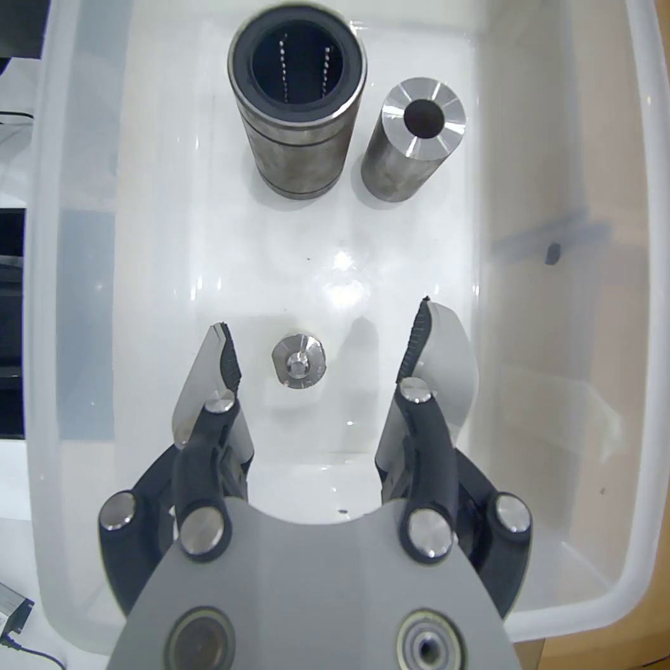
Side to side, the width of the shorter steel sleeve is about 1.4 inches.
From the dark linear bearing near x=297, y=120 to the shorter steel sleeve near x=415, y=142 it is 2.1 inches.
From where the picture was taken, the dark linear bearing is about 4.2 inches away.
